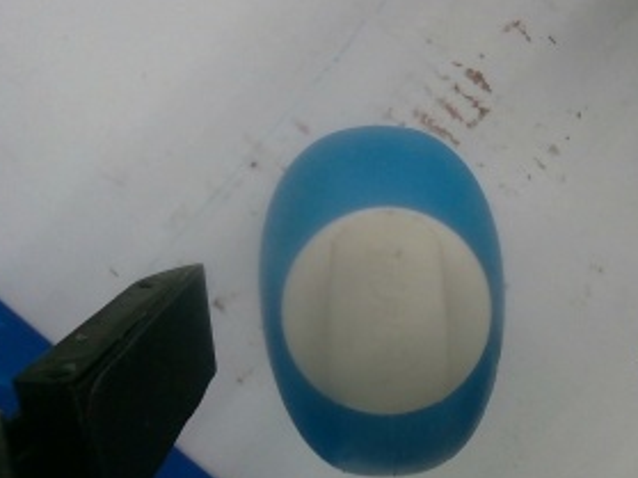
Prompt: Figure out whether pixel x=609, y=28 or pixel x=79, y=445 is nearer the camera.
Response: pixel x=79, y=445

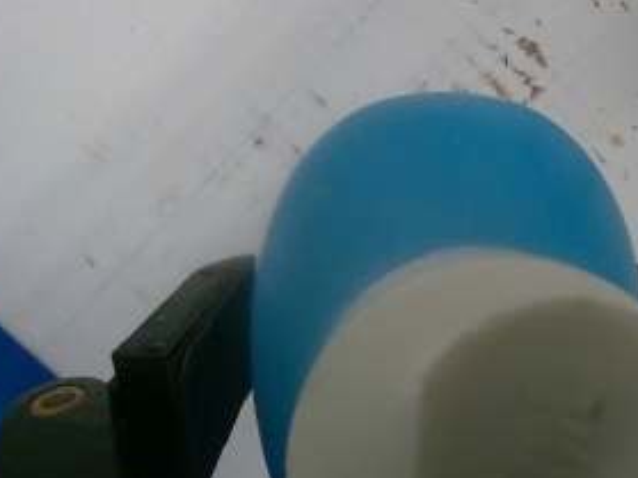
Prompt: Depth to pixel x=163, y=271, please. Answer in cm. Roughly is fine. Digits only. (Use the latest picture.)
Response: 23

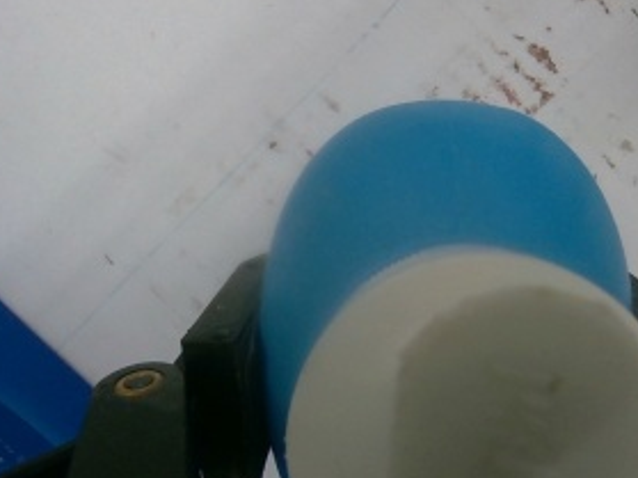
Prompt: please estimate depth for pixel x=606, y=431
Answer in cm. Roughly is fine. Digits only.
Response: 5

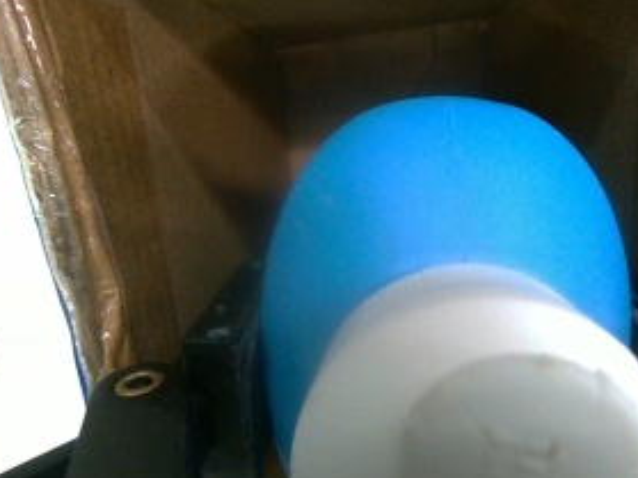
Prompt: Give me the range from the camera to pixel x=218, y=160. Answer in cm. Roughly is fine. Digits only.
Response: 12

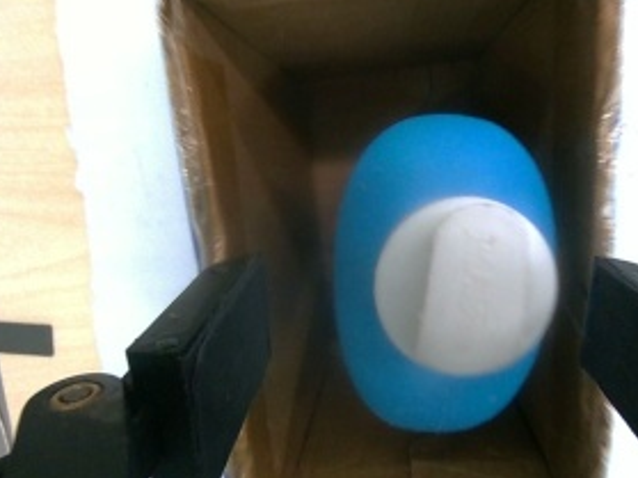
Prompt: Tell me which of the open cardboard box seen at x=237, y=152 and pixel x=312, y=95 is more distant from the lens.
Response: pixel x=312, y=95

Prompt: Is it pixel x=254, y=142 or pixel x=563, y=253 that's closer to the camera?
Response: pixel x=563, y=253

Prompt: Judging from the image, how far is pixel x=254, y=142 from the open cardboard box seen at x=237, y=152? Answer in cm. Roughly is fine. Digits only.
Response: 2

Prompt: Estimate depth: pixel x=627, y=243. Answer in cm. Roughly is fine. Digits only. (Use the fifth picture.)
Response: 26

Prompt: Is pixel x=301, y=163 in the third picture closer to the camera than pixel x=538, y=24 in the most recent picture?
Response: Nope.

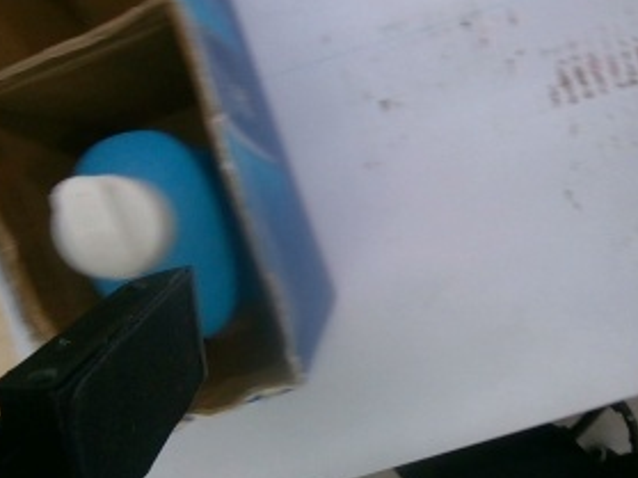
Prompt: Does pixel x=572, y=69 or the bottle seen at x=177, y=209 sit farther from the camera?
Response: pixel x=572, y=69

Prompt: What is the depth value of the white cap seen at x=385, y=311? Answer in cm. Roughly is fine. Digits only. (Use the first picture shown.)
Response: 7

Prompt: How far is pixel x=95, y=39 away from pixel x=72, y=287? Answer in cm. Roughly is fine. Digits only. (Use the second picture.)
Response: 11

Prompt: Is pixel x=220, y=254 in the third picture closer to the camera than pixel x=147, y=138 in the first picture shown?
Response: Yep.

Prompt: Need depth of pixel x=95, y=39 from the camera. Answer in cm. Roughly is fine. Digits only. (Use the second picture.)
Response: 23

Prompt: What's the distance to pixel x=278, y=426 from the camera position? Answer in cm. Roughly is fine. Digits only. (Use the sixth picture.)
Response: 37

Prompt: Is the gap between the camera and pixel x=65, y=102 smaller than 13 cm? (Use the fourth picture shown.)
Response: Yep.

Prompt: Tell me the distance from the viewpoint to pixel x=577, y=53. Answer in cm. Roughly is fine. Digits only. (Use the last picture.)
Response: 32

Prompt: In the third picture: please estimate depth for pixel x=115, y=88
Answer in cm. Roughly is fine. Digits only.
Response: 24

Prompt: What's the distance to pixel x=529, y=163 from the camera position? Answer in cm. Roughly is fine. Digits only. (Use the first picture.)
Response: 25

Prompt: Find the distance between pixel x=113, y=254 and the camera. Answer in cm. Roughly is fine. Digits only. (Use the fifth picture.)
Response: 32

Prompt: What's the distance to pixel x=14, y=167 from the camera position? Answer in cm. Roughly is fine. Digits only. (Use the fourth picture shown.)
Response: 27

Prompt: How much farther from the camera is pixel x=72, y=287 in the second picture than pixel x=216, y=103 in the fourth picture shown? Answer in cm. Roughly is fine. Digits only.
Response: 11

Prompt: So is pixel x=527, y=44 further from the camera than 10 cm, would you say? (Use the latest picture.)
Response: Yep.

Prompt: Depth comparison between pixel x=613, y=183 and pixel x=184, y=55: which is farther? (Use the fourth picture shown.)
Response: pixel x=184, y=55

